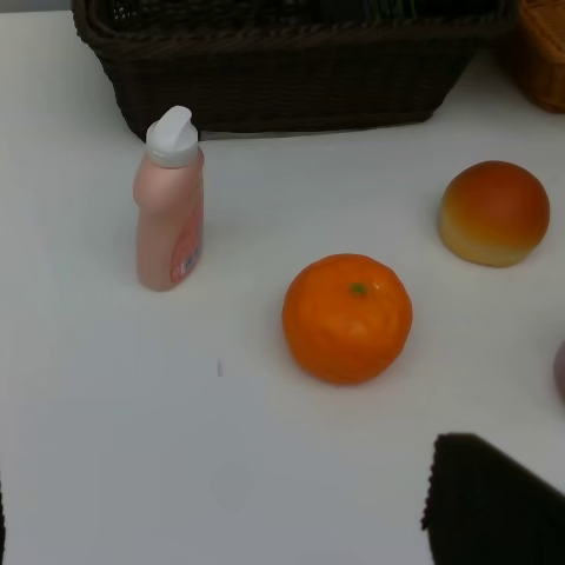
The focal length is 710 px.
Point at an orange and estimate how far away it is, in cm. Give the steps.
Location: (346, 311)
Edge pixels: (347, 254), (347, 384)
Size in the image = 384 - 254 = 130 px
Real size ≈ 7.4 cm
Depth = focal length · real size / size in the image = 710 · 7.4 / 130 = 40.4 cm
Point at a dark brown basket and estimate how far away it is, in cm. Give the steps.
Location: (252, 65)
Edge pixels: (104, 69), (463, 69)
Size in the image = 463 - 104 = 359 px
Real size ≈ 24.8 cm
Depth = focal length · real size / size in the image = 710 · 24.8 / 359 = 49.0 cm
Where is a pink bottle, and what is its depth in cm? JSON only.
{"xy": [168, 185], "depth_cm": 38.9}
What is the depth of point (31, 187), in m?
0.500
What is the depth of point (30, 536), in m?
0.358
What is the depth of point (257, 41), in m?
0.451
